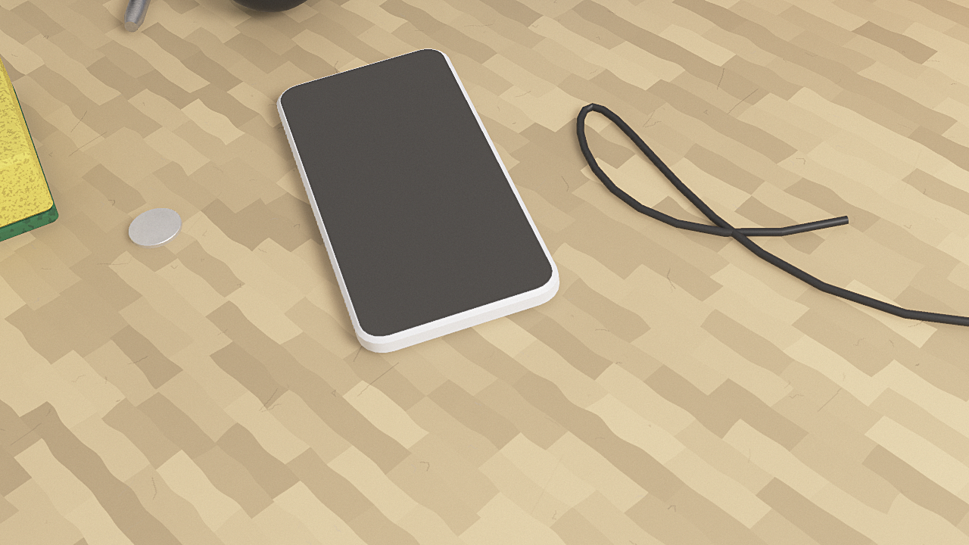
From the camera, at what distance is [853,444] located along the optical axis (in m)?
0.46

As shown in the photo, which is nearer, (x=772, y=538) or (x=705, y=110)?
(x=772, y=538)

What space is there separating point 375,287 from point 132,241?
0.11m

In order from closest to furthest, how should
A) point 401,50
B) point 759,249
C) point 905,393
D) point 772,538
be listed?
point 772,538 < point 905,393 < point 759,249 < point 401,50

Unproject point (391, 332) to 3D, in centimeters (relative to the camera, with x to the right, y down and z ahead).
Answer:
(-3.3, 2.1, 50.5)

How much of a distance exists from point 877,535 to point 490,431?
0.422 ft

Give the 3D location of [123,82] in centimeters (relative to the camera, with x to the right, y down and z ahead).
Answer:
(-16.2, -8.5, 64.0)

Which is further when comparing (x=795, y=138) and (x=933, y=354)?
(x=795, y=138)

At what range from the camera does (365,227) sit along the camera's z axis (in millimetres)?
544

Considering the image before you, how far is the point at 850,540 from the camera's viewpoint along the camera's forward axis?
43.5 cm

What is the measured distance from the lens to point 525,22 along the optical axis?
0.64 m

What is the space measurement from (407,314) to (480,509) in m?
0.08

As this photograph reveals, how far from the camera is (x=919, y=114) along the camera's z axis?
0.56 metres

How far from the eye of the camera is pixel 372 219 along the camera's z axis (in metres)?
0.55

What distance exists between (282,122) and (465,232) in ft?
0.36

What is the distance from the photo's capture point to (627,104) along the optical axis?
1.935 feet

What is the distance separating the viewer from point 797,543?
43.6cm

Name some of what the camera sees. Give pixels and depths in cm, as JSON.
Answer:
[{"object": "coin", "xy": [155, 228], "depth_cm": 56.7}]
